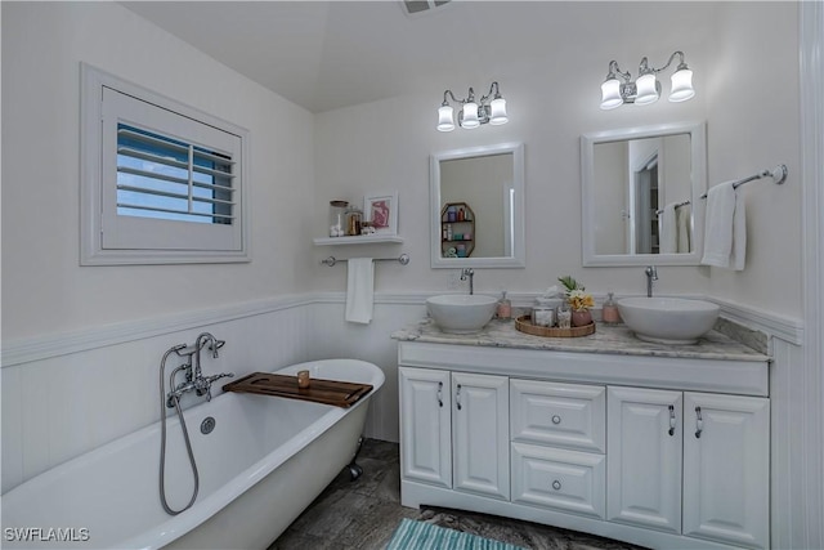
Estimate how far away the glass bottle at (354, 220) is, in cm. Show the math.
Endpoints: (354, 205), (352, 235)
Real size ≈ 20.8 cm
Apparent size = √((354 - 352)² + (235 - 205)²) = 30 px
Focal length ≈ 350 px
Distance from the camera = focal length × real size / apparent size = 350 × 20.8 / 30 = 242.7 cm
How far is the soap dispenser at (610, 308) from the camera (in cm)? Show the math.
Endpoints: (608, 293), (616, 323)
Real size ≈ 17.4 cm
Apparent size = √((616 - 608)² + (323 - 293)²) = 31 px
Distance from the camera = focal length × real size / apparent size = 350 × 17.4 / 31 = 196.5 cm
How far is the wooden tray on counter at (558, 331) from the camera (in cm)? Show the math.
Endpoints: (514, 324), (595, 331)
Real size ≈ 39.4 cm
Apparent size = √((595 - 514)² + (331 - 324)²) = 81 px
Distance from the camera = focal length × real size / apparent size = 350 × 39.4 / 81 = 170.2 cm
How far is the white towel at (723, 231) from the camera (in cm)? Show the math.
Endpoints: (730, 180), (722, 268)
Real size ≈ 37.6 cm
Apparent size = √((730 - 722)² + (268 - 180)²) = 88 px
Distance from the camera = focal length × real size / apparent size = 350 × 37.6 / 88 = 149.5 cm
